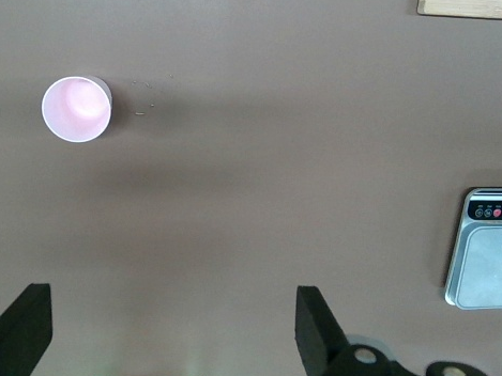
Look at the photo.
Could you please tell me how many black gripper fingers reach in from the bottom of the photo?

Two gripper fingers

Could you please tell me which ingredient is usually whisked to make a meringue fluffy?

Egg whites

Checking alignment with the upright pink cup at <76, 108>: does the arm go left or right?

left

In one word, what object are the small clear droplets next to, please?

Cup

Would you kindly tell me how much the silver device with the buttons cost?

I can't tell from the photo how much the silver device cost.

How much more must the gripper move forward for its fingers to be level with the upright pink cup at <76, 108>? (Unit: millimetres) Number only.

384

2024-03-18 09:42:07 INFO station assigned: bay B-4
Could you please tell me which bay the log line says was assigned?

The log line says bay B-4 was assigned.

